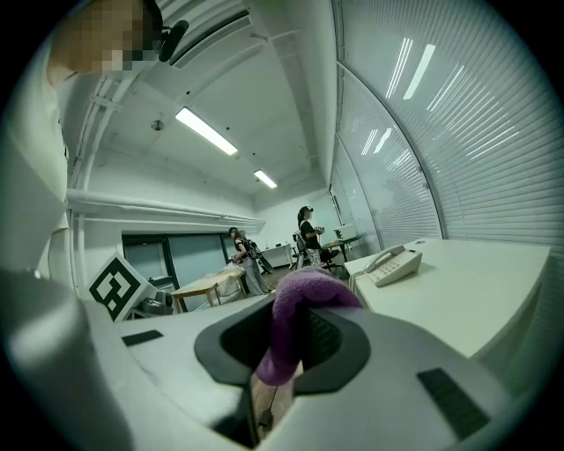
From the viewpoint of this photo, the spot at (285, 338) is 0.08 m away.
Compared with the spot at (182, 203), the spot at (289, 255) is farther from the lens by 2.51 m.
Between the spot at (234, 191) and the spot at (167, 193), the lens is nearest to the spot at (167, 193).
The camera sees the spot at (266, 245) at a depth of 5.39 m.
